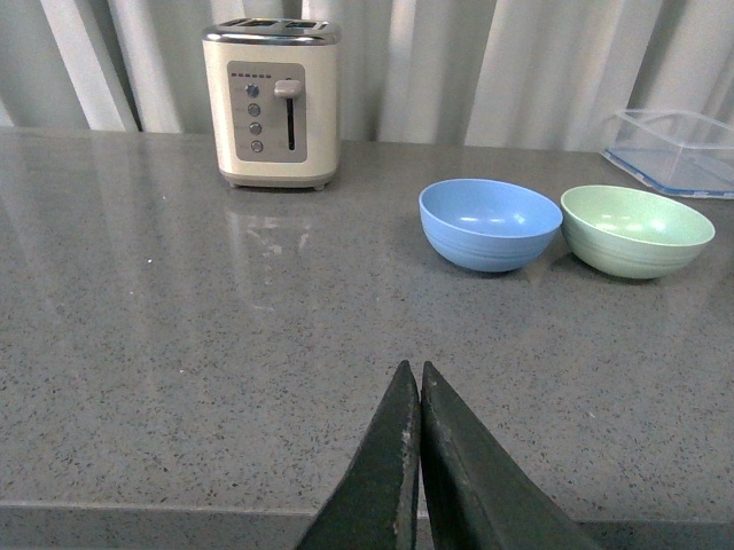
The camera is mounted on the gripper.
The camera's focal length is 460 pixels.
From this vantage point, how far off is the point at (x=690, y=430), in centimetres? Approximately 28.0 cm
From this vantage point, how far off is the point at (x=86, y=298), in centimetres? Approximately 37.7 cm
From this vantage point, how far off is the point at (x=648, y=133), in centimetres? Approximately 67.5 cm
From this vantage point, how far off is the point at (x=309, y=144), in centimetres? Approximately 54.1 cm
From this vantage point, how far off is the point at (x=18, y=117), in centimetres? Approximately 80.8 cm
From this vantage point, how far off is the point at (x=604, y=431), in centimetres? Approximately 27.7 cm
